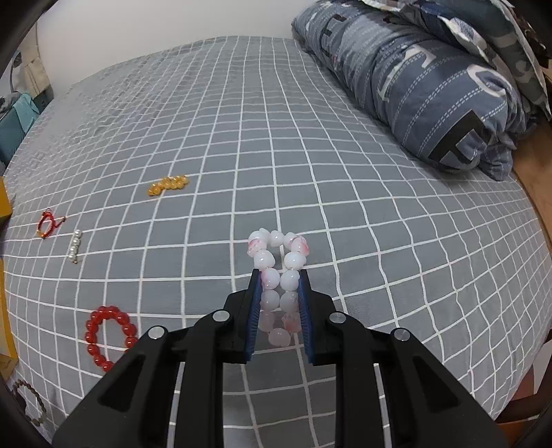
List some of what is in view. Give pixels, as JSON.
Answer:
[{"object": "pink bracelet", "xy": [278, 262]}]

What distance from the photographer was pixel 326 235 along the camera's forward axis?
0.710 feet

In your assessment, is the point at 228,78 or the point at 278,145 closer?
the point at 278,145

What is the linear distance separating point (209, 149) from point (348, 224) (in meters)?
0.232

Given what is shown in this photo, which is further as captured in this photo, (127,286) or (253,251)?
(127,286)

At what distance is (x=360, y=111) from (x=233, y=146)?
0.330 metres

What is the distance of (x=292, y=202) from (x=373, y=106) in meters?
0.344

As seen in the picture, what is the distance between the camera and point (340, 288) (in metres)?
0.187

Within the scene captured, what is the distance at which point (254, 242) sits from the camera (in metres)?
0.128

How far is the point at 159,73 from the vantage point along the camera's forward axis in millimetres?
522

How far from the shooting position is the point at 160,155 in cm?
29.2

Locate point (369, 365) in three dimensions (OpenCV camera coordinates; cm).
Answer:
(2.6, 4.2, 4.9)

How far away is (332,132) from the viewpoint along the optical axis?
351 mm

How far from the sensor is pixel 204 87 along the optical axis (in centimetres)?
45.9

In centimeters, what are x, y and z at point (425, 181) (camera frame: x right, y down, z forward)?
(23.5, -7.1, 28.5)

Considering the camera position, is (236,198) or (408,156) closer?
(236,198)

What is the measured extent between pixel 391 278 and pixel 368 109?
40.2cm

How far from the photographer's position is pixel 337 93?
0.481 m
